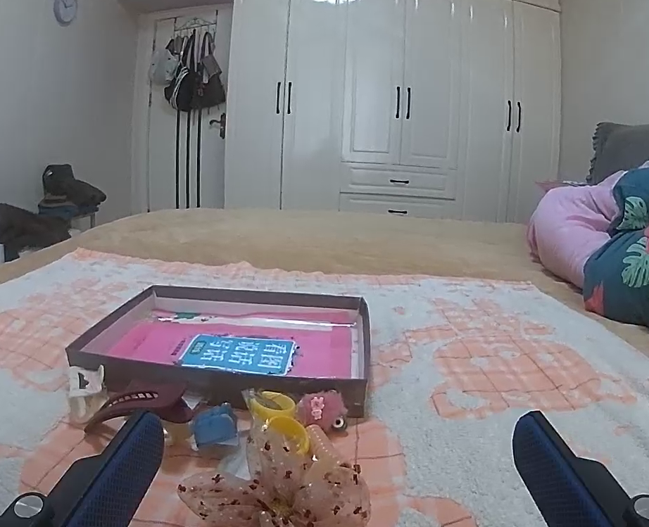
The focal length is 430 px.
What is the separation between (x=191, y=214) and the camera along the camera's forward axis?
5.685 feet

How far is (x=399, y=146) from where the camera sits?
2842mm

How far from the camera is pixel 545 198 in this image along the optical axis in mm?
1021

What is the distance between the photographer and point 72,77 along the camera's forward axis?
2.372 m

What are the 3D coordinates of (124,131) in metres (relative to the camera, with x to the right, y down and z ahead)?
(-1.671, -1.126, 3.247)

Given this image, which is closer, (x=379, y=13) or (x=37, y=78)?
(x=37, y=78)

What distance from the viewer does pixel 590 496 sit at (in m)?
0.064

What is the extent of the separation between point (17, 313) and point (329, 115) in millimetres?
2570

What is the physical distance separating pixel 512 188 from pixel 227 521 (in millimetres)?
3063

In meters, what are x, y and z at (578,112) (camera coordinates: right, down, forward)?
(1.717, -1.072, 2.467)

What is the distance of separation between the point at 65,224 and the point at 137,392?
1994 mm

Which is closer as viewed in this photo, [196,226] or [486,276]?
[486,276]

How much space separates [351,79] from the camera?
2.755 metres

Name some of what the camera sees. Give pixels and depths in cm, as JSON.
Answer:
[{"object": "sheer dotted bow", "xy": [283, 509], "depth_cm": 21.8}, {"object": "peach-and-white fleece blanket", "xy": [483, 397], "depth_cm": 38.8}]

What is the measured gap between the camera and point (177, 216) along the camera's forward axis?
1647 mm

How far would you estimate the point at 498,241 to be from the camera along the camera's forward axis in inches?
55.11

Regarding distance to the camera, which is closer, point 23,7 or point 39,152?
point 23,7

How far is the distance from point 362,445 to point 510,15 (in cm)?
327.4
